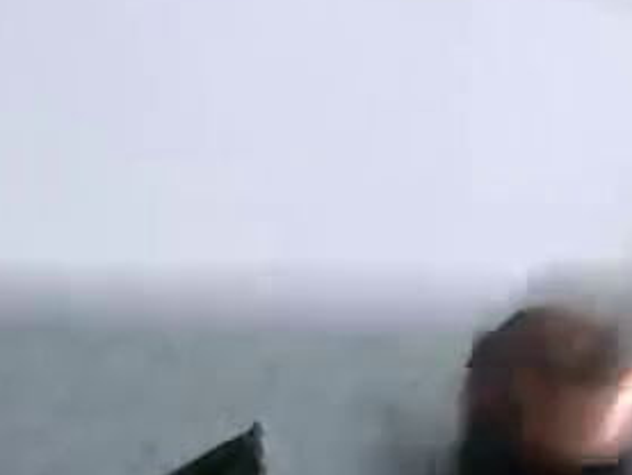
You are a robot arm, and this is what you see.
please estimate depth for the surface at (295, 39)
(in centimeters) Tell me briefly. The distance from the camera to the surface at (295, 39) is 48.7 centimeters.
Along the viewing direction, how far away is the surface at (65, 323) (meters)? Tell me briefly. The range from the camera to the surface at (65, 323) is 0.426 meters.
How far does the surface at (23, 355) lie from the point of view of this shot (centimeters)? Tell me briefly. The range from the camera to the surface at (23, 355) is 39.5 centimeters.
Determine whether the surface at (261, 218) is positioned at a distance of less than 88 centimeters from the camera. Yes
